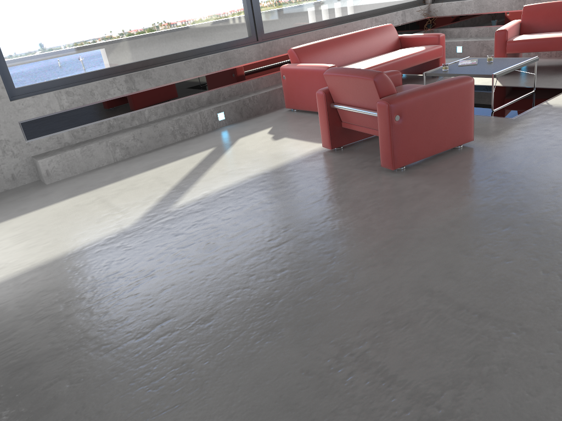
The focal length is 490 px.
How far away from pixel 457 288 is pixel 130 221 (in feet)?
9.30

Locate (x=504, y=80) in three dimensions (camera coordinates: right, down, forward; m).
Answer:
(3.21, -1.86, 6.99)

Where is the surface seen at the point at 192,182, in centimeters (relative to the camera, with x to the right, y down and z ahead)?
(-91, -28, 500)

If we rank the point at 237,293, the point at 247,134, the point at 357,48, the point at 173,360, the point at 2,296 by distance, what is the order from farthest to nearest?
the point at 357,48
the point at 247,134
the point at 2,296
the point at 237,293
the point at 173,360

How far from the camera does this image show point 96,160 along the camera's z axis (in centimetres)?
603

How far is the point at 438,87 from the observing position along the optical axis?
4.33 metres

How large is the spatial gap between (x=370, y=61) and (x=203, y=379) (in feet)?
19.5

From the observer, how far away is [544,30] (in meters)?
7.37

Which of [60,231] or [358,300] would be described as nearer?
[358,300]

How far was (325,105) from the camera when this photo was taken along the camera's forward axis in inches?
196

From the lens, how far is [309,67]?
661 cm

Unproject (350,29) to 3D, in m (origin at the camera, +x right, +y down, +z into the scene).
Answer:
(1.22, -3.20, 8.58)

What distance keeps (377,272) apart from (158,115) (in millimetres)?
4713

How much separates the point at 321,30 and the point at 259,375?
7044 mm

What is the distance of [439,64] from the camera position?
25.5 ft

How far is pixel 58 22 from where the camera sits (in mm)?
5834

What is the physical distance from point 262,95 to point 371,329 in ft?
17.9

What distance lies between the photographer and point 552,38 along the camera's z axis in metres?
6.68

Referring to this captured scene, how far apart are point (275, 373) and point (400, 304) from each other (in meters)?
0.80

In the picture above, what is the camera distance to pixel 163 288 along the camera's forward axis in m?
3.18

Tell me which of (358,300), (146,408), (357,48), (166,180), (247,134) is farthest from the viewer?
(357,48)

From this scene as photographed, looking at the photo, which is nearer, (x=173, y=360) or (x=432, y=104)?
(x=173, y=360)

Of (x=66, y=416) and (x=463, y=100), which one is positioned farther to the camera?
(x=463, y=100)
